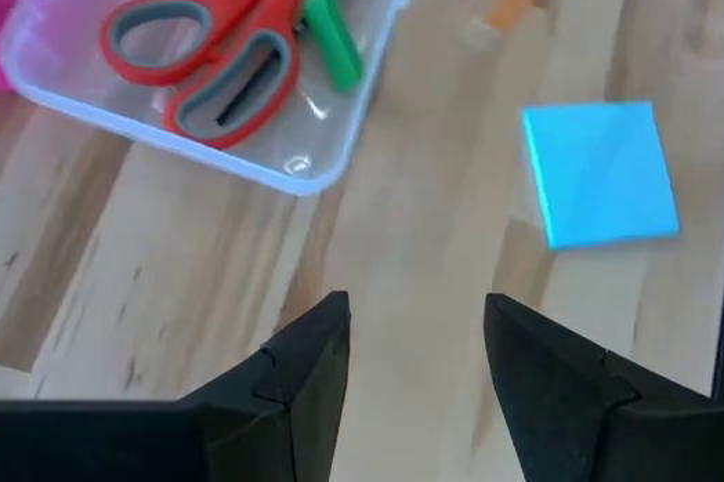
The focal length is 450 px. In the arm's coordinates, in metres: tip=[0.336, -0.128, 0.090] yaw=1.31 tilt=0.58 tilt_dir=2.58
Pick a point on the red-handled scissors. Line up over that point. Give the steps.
Red-handled scissors: at (250, 11)
Spot straight below the gripper: (368, 321)
Offset right in the image ≈ -0.058 m
Offset up in the image ≈ 0.140 m
Image right, in the arm's axes = (cos(yaw), sin(yaw)) = (cos(1.31), sin(1.31)) = (0.258, 0.966)
Image up, in the arm's axes = (-sin(yaw), cos(yaw)) = (-0.966, 0.258)
Move = offset right · image right + offset up · image up = -0.058 · (0.258, 0.966) + 0.140 · (-0.966, 0.258) = (-0.150, -0.020) m
Goal = tip + move = (0.336, -0.128) + (-0.150, -0.020) = (0.186, -0.148) m
Distance to move = √((-0.150)² + (-0.020)²) = 0.151 m
Already lined up (within 0.02 m)? 0.151 ≥ 0.02, so no
